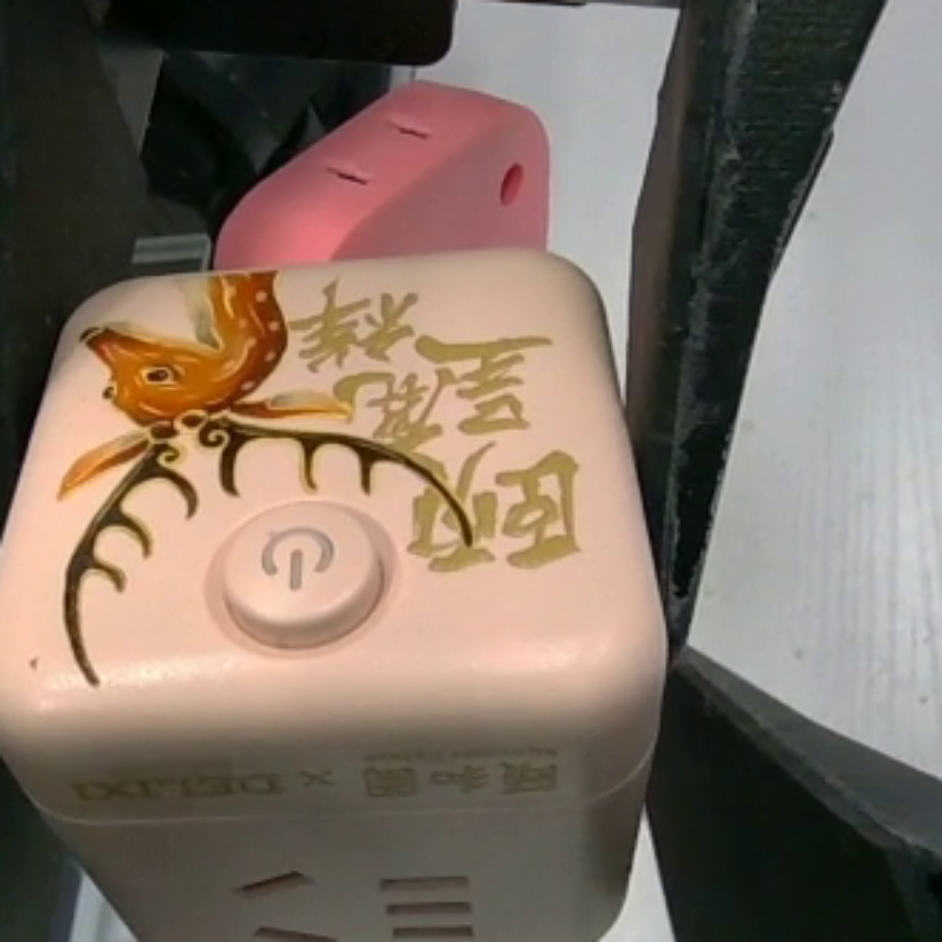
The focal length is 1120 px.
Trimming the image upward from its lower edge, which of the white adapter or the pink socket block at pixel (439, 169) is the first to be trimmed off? the white adapter
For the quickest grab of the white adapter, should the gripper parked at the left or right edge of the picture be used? left
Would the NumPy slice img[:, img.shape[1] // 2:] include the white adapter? no
